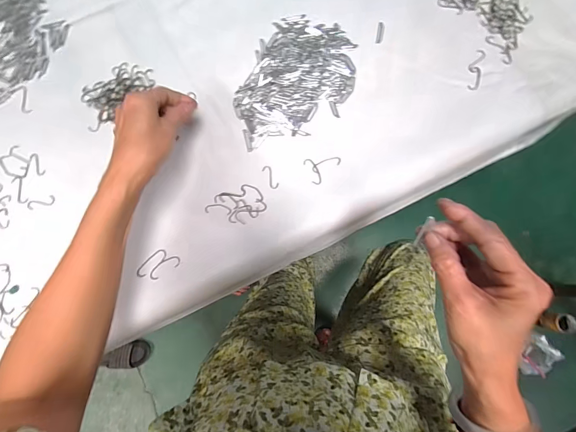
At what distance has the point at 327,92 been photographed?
447mm

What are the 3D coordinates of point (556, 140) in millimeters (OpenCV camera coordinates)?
(1097, -310, 1372)

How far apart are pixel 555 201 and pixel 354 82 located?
134.0 centimetres

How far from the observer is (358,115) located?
444mm

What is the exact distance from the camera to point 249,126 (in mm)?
444

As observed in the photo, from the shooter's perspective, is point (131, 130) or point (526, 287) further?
point (131, 130)

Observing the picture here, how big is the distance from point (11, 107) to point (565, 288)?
63.13 inches

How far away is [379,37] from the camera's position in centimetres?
46.5

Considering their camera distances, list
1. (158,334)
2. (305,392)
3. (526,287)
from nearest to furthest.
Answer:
(526,287), (305,392), (158,334)

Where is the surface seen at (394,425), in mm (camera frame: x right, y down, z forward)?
(113, 224, 359)

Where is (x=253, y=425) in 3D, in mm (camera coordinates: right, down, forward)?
(-34, 209, 336)

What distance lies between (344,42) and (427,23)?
11.8 centimetres

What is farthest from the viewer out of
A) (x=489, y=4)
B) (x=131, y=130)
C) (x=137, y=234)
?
(x=489, y=4)

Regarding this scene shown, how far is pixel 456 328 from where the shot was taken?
237mm

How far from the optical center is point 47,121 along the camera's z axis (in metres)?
0.457

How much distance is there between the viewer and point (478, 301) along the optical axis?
23.1 centimetres

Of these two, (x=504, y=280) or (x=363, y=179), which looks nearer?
(x=504, y=280)

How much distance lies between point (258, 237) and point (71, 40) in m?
0.388

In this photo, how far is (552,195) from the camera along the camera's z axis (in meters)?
1.362

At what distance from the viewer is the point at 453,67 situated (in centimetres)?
45.2

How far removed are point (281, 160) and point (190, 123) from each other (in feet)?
0.432

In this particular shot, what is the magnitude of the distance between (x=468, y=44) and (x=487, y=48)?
0.027m
